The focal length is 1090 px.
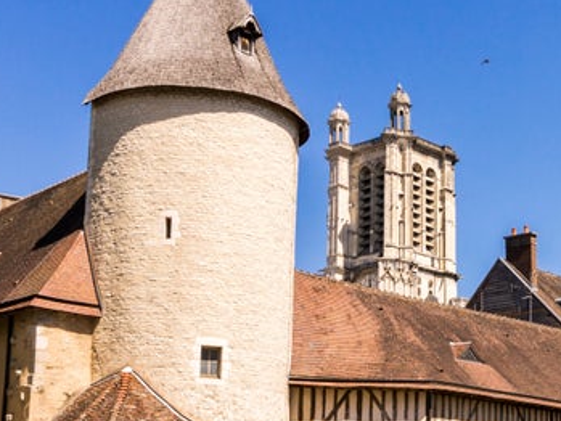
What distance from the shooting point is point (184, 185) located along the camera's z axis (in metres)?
23.0

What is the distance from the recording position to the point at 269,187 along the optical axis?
23964 mm

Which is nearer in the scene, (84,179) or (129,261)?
(129,261)

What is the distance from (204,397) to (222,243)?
3.23m

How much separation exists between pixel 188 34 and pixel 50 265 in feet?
19.3

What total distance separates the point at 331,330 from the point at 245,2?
794cm

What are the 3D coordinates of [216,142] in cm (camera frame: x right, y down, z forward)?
(-136, -144, 2341)

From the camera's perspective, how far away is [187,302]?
884 inches

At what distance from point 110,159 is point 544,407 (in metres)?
12.6

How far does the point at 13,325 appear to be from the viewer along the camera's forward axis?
2294cm

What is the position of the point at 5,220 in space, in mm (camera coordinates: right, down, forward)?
(-7572, 300, 30522)

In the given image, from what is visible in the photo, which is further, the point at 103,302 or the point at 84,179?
the point at 84,179

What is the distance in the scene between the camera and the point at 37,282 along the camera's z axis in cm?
2269

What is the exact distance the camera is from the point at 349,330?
2593cm

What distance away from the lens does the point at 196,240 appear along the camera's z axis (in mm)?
22800

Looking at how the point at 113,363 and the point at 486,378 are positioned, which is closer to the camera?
the point at 113,363

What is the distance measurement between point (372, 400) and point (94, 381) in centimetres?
621

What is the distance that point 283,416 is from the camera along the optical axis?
76.6 feet

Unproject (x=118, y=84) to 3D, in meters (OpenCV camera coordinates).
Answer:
(-3.49, -2.71, 23.94)

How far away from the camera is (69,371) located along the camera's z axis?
73.5 ft

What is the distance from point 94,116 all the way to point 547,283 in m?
21.5
